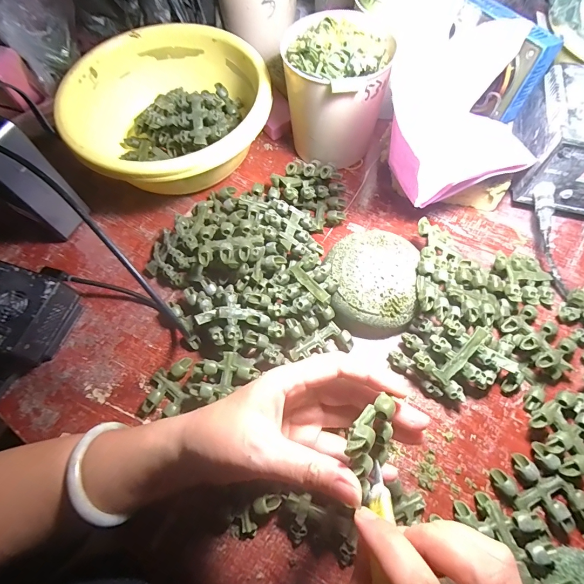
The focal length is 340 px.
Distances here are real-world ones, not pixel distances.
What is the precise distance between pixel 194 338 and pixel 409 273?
0.22 m

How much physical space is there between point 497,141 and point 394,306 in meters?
0.23

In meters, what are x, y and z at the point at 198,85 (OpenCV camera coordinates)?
(-0.129, -0.285, 0.472)

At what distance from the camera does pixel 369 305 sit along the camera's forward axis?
31.7cm

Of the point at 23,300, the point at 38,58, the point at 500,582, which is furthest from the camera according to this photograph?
the point at 38,58

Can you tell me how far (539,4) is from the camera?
443 mm

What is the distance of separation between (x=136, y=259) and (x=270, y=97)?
9.17 inches

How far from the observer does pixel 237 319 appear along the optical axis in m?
0.32

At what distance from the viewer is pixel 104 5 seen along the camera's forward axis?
0.43 m

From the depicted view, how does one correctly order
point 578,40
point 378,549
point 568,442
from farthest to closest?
point 578,40
point 568,442
point 378,549

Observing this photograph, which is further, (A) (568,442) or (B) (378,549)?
(A) (568,442)

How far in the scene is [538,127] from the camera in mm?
368

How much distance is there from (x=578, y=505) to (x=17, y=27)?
2.638 ft

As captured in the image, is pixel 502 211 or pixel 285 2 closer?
pixel 502 211

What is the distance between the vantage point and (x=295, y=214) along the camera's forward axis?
1.199ft

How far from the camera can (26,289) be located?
313mm

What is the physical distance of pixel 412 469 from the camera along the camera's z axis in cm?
29.0

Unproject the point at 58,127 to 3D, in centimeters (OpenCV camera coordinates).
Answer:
(-24.3, -17.1, 35.5)

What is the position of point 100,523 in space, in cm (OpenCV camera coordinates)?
(-13.2, 16.0, 23.6)

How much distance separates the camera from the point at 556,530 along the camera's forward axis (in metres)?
0.27

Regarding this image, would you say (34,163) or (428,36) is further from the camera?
(428,36)

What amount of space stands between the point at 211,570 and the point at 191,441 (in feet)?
0.43

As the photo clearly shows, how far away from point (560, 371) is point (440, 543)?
0.22 meters
